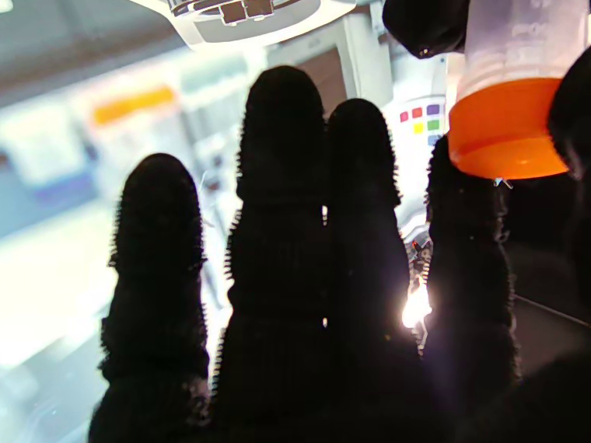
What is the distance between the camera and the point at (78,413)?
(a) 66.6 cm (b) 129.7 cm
(a)
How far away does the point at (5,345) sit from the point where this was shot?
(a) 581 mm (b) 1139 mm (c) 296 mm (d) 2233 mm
(a)
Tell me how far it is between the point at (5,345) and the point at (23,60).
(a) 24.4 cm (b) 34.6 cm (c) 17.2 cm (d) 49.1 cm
(b)
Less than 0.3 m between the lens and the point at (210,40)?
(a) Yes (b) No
(b)
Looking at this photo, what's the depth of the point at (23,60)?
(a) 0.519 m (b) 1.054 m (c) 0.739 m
(a)
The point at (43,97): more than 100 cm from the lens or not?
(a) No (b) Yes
(a)
